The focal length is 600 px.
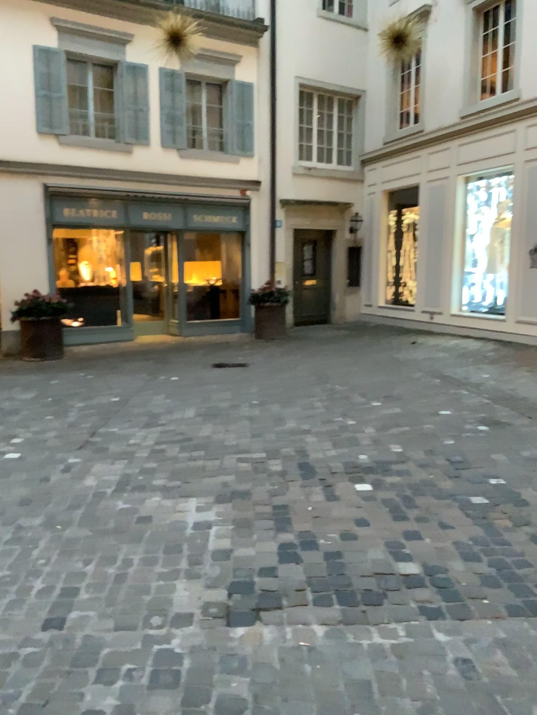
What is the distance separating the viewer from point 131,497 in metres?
3.42

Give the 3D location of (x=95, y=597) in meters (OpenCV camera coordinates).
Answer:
(-0.70, 1.01, 2.42)

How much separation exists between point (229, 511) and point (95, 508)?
2.42 feet

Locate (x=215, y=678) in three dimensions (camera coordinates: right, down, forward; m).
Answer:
(-0.17, 1.08, 1.95)

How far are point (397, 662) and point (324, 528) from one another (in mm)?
1035

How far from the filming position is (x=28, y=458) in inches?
162

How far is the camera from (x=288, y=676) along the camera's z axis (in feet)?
6.47

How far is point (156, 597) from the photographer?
2420mm

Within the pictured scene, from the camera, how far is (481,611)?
2.33m

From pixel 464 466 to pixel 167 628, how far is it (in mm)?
2319

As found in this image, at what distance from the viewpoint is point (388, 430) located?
465cm

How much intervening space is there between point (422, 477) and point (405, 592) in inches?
51.2

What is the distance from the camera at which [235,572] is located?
2.62 meters

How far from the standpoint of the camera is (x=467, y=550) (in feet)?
9.18

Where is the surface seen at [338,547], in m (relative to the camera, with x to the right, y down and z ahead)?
(0.34, 0.94, 2.84)

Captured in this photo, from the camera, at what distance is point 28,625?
2252 millimetres
